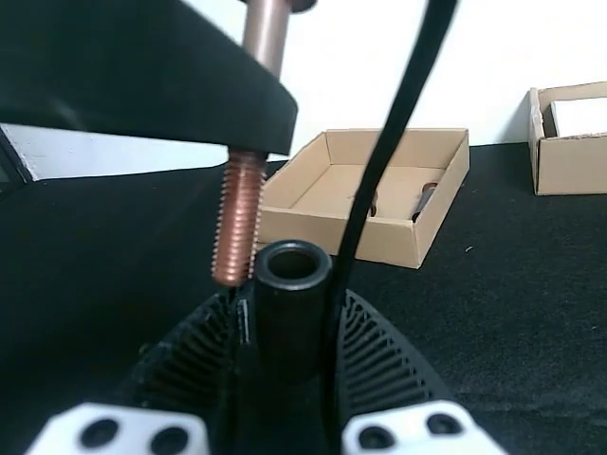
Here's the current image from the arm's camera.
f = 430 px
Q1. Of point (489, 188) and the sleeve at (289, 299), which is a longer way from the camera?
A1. Point (489, 188).

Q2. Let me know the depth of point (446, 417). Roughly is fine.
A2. Around 3 inches.

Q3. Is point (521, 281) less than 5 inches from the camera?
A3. No.

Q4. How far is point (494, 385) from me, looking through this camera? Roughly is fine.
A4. Around 9 inches.

